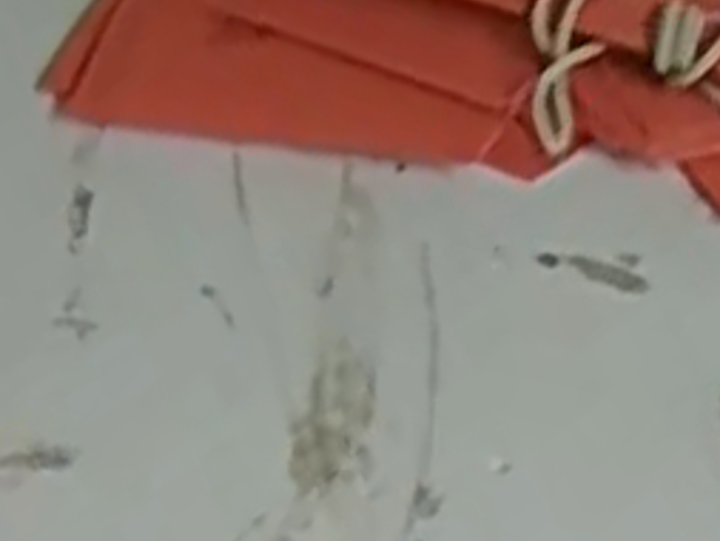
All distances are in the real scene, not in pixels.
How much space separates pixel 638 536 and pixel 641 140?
0.083 m

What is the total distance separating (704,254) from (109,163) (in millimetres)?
110

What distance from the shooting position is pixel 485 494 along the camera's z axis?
33.9cm

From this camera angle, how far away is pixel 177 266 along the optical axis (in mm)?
358

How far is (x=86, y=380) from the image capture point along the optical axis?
343mm

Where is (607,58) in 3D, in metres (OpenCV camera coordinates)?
(0.046, -0.040, 0.387)

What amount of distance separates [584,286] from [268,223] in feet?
0.189

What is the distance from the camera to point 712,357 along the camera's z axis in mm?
359

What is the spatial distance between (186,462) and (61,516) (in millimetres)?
23

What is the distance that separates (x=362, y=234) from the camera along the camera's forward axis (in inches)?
14.52

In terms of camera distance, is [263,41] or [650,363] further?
[263,41]

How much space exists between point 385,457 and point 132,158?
0.257ft

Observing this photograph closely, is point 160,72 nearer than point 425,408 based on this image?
No

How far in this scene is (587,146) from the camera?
384 millimetres

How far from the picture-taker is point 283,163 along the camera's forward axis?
14.87 inches

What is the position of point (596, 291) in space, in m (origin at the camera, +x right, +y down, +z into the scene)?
(0.042, 0.004, 0.368)

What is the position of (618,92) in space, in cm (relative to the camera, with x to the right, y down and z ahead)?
(4.8, -3.3, 38.6)

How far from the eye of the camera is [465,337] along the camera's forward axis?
359 mm

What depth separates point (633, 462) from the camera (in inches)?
13.55

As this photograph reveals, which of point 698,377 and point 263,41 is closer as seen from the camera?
point 698,377
